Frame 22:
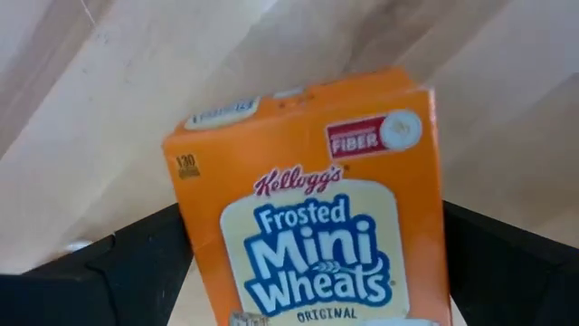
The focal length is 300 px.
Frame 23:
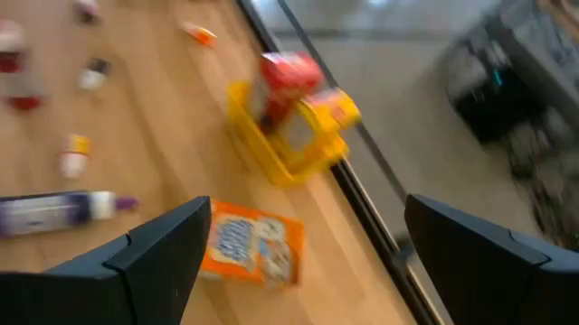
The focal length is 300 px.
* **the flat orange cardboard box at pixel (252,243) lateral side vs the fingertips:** Left
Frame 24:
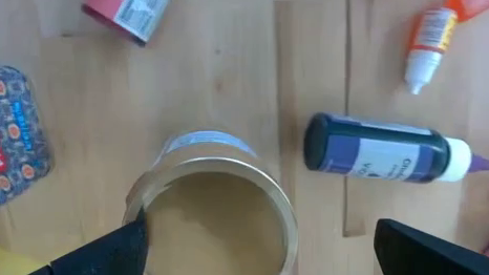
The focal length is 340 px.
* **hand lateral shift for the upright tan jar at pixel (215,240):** 1.8 centimetres to the left
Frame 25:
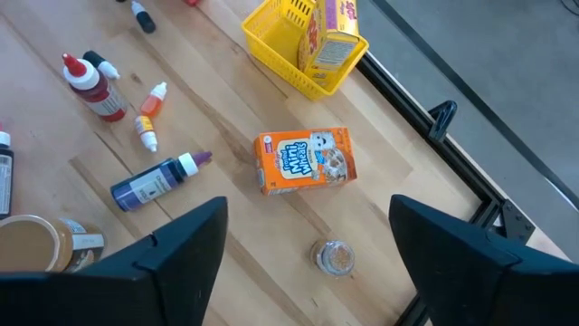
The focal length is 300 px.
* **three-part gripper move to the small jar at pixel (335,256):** 4.3 centimetres to the right, then 16.6 centimetres down, then 18.0 centimetres forward
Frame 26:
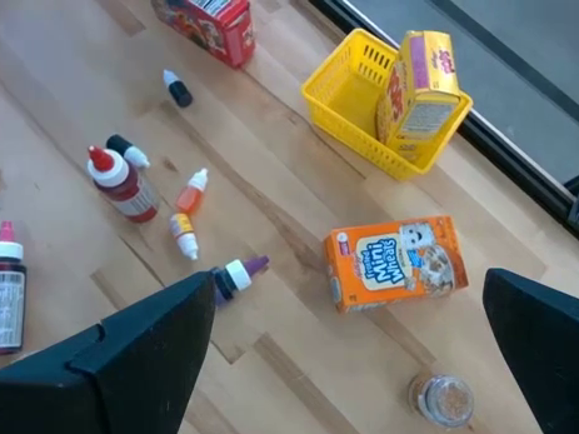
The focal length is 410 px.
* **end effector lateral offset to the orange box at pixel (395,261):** 5.7 centimetres to the right
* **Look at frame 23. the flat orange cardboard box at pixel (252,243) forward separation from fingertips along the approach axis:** 16.1 centimetres
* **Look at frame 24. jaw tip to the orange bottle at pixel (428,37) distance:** 16.5 centimetres
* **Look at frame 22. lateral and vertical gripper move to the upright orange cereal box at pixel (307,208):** 0.5 centimetres to the left, then 1.4 centimetres up
